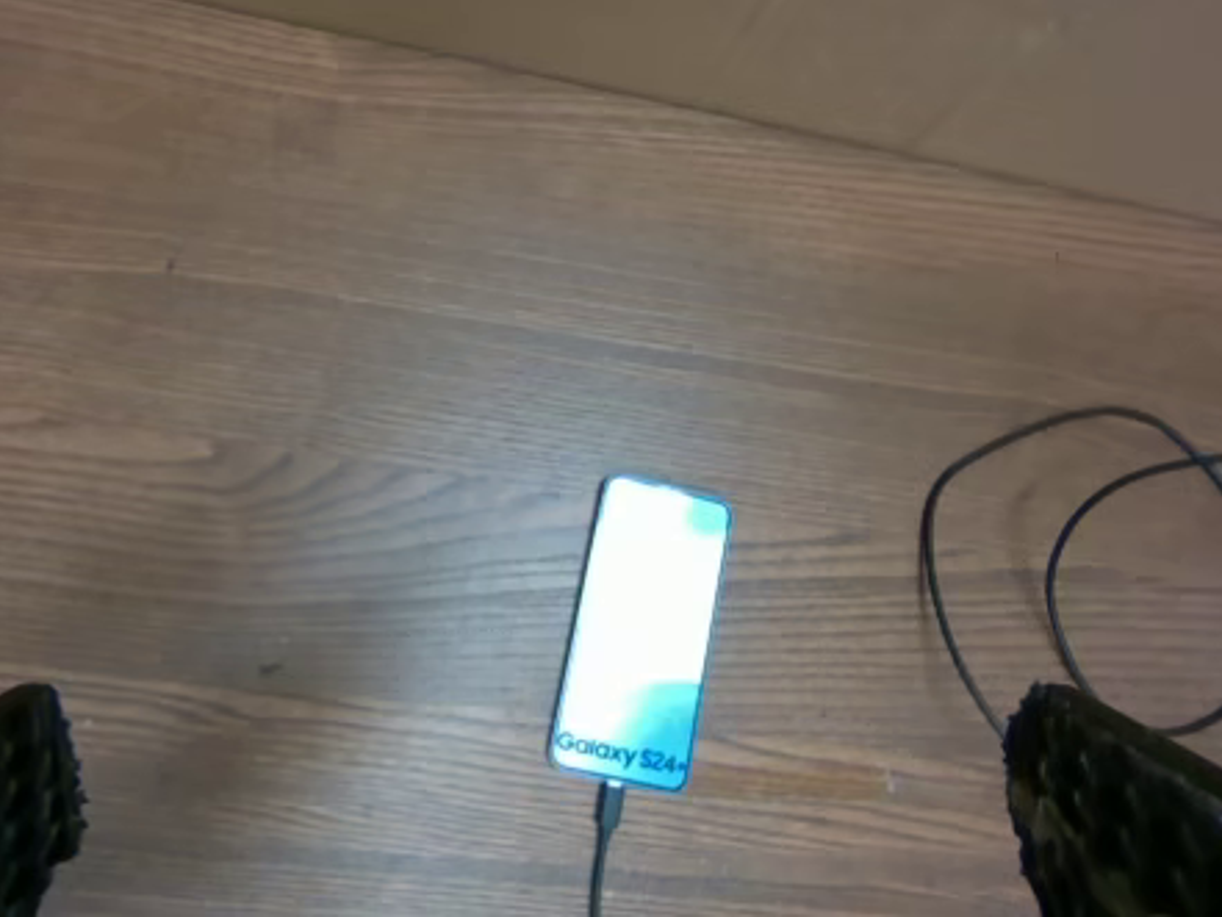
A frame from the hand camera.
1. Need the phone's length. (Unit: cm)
15.8
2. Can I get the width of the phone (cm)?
7.4
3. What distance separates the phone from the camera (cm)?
49.3
